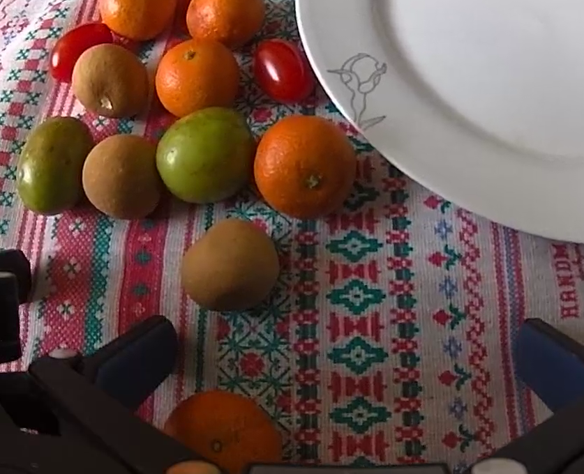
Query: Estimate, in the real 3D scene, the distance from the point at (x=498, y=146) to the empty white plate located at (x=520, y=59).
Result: approximately 4.5 cm
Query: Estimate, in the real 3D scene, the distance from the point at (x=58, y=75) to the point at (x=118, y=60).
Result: approximately 3.7 cm
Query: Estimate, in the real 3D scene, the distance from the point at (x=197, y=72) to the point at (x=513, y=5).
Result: approximately 13.4 cm
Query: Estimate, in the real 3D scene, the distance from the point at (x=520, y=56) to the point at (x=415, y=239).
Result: approximately 8.9 cm
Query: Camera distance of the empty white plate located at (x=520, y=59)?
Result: approximately 17.9 cm
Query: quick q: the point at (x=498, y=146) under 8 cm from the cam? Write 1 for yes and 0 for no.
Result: 0
